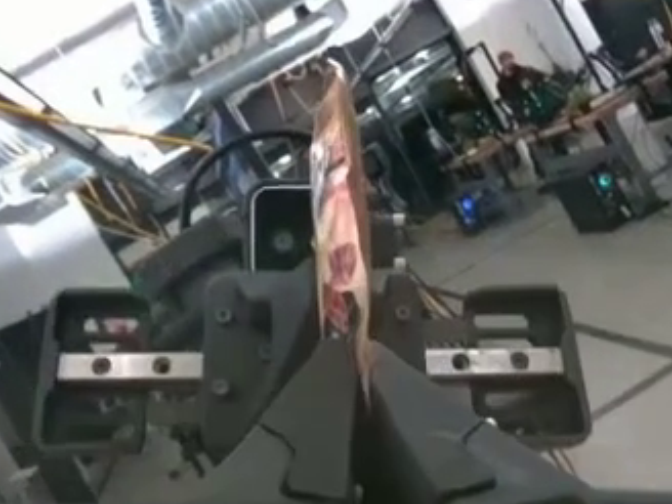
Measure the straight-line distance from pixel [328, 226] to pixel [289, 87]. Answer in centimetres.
As the crow flies, pixel [328, 226] to pixel [289, 87] is 577 cm.

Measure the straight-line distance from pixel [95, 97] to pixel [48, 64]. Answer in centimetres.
As the crow flies, pixel [95, 97] to pixel [48, 64] is 49 cm.

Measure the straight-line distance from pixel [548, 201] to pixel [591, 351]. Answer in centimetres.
As the crow flies, pixel [548, 201] to pixel [591, 351] is 296 cm.

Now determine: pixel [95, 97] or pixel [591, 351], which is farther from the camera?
Depth comparison of pixel [95, 97] and pixel [591, 351]: the farther is pixel [95, 97].

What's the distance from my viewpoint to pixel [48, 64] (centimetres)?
The z-distance from the camera to pixel [48, 64] is 410 cm.

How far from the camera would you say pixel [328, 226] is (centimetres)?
The scene depth at pixel [328, 226] is 13 cm.

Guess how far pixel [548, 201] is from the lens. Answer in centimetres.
Measured from the camera, pixel [548, 201] is 608 cm away.

